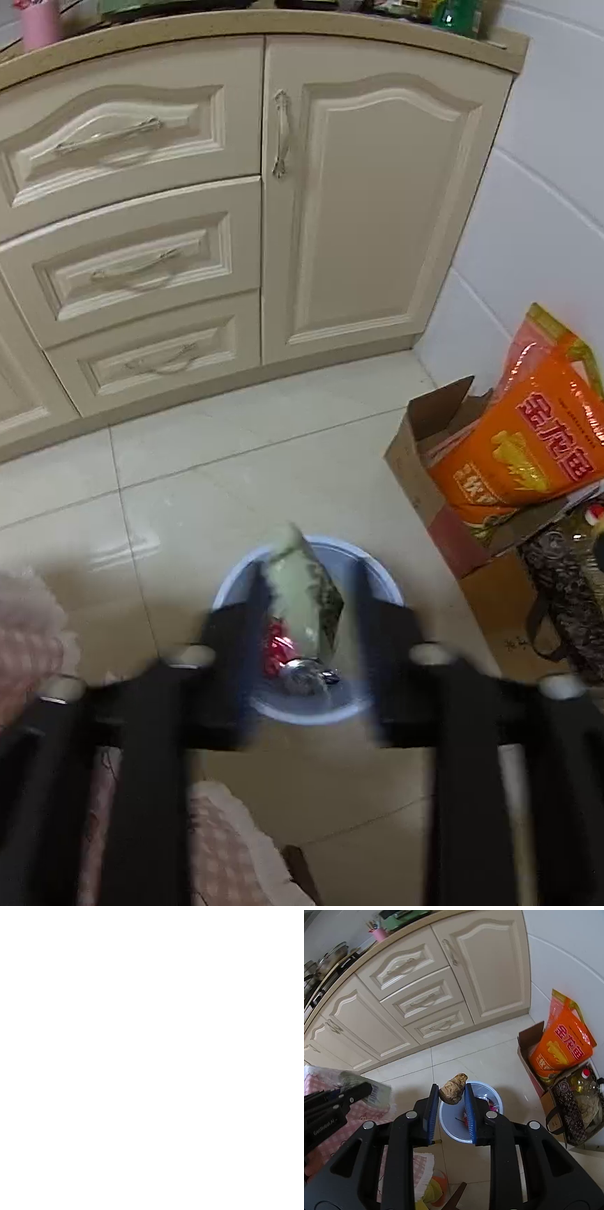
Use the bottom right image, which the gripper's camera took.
(1) Which sits closer to the camera, point <430, 985> or point <395, 968>, in this frame? Tell me briefly.
Solution: Of the two, point <430, 985> and point <395, 968>, the one nearest the camera is point <395, 968>.
(2) Which has the larger depth value, point <457, 1129> or point <336, 1052>? Tell me briefly.
Solution: Comparing point <336, 1052> and point <457, 1129>, the more distant object is point <336, 1052>.
(3) Is point <405, 1012> out past 100 cm from the camera?
Solution: Nope
(4) How far is point <522, 1101> from me, looking through this camera? Tell me briefly.
Solution: Seen from the camera, point <522, 1101> lies at a depth of 69.1 cm.
